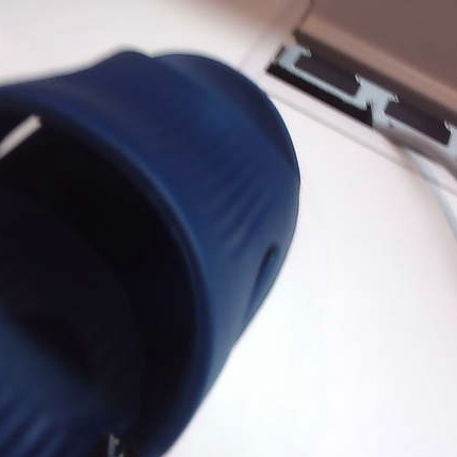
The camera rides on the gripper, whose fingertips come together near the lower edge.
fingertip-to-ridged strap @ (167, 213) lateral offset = 1 cm to the right.
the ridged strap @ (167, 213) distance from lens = 11 cm.
